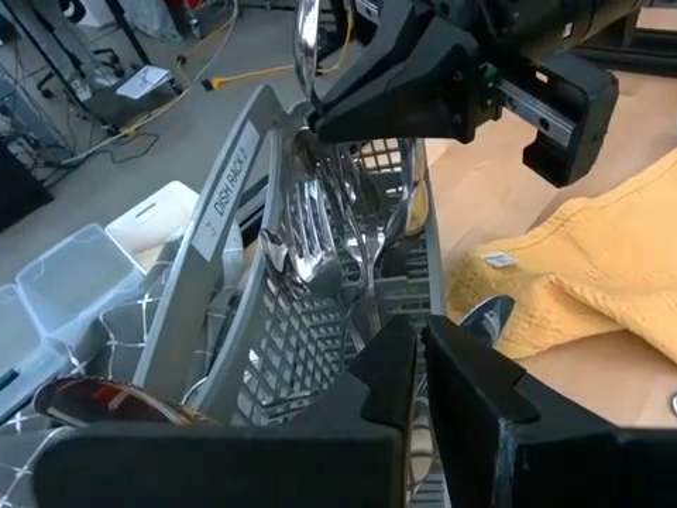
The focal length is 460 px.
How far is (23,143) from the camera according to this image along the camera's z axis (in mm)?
2798

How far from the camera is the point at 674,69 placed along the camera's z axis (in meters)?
0.50

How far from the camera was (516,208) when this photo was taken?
1.416 ft

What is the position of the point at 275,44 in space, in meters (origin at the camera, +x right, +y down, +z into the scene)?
(-0.449, -1.514, 3.333)

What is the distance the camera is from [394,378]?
0.233ft

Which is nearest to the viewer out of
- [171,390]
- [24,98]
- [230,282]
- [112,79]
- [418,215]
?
[171,390]

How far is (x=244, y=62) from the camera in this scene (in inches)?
128.13

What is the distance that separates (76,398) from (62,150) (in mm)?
3251

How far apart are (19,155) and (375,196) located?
3.16 m

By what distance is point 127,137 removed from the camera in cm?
289.2

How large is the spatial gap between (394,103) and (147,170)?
2574 mm

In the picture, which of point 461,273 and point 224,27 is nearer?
point 461,273

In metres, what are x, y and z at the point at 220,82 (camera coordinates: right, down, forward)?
(-0.782, -1.145, 3.101)

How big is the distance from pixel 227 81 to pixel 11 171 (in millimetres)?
1353

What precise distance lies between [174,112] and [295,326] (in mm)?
3045

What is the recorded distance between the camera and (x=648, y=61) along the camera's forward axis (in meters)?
0.52

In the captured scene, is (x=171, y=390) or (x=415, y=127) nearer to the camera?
(x=171, y=390)

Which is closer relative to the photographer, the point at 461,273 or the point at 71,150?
the point at 461,273

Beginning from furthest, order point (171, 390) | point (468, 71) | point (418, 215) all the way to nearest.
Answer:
point (418, 215) → point (468, 71) → point (171, 390)

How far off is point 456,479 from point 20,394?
1.66m

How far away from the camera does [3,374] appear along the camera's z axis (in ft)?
4.45

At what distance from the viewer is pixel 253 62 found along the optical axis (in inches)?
126.33

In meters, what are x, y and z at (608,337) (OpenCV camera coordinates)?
(0.196, 0.061, 0.318)
